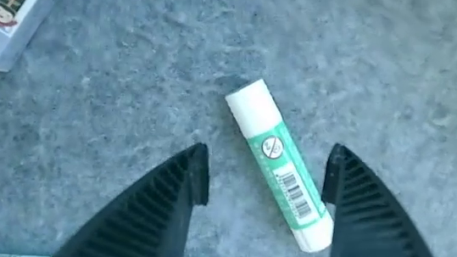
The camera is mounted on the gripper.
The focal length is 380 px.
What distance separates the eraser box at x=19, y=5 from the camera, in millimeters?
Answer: Estimated at 168 mm.
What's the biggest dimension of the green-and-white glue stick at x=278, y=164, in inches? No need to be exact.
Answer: 3 in, roughly.
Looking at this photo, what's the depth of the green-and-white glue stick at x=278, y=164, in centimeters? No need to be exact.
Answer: I'd estimate 17 cm.
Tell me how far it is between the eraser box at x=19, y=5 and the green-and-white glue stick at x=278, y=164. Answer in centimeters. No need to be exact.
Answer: Roughly 13 cm in a straight line.
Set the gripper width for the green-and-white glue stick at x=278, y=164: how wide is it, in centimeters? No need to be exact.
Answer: About 2 cm.
